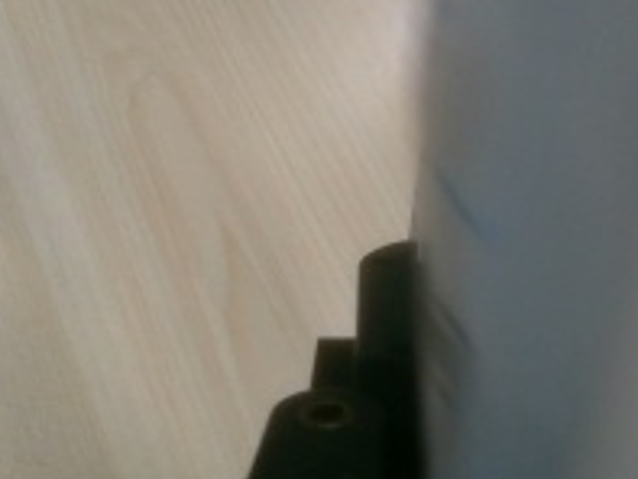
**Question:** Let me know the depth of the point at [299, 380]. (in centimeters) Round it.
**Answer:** I'd say 23 centimeters.

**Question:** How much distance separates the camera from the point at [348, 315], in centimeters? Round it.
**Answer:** 27 centimeters, roughly.

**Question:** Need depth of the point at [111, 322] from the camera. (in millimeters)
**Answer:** I'd estimate 201 millimeters.

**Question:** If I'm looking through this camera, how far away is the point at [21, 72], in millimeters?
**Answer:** Somewhere near 235 millimeters.

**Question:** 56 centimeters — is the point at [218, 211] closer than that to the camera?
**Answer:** yes

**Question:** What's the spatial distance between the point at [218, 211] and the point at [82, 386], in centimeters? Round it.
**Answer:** About 9 centimeters, straight-line.

